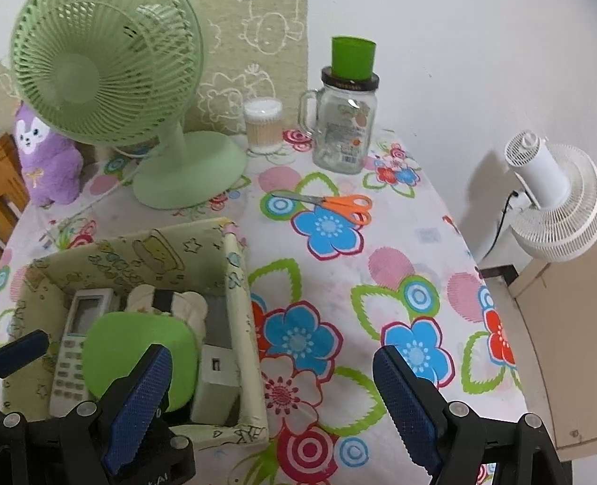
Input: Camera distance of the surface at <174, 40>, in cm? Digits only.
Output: 17.3
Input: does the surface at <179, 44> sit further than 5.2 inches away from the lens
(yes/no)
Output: yes
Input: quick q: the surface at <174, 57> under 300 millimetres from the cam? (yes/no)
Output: yes
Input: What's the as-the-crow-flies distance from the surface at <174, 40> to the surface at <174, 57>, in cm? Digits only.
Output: 1.6
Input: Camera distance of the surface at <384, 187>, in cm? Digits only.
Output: 38.9
